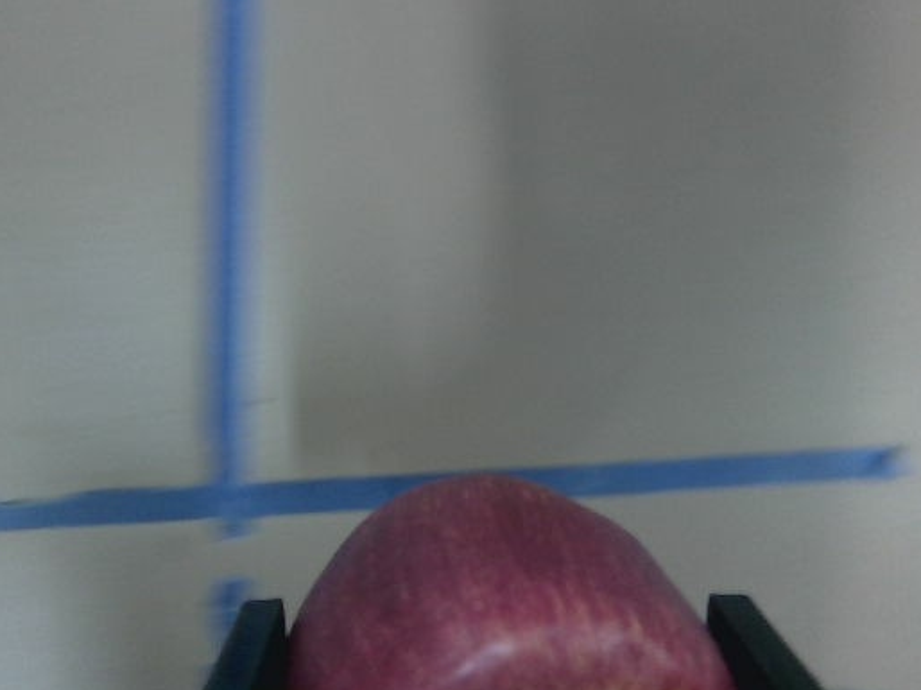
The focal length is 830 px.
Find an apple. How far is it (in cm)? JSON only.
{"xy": [488, 621], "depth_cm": 11.9}
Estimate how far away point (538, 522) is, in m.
0.14
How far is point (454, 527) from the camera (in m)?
0.14
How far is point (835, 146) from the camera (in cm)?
23.7
